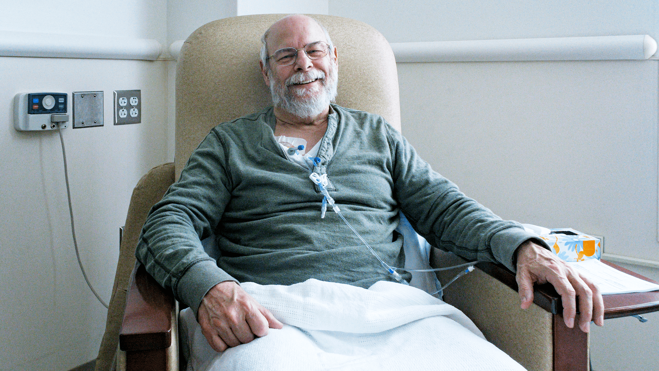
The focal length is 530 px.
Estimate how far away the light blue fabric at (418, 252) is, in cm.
136.6
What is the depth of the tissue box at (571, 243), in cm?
123.9
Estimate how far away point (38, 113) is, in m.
1.51
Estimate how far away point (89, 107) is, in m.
1.66
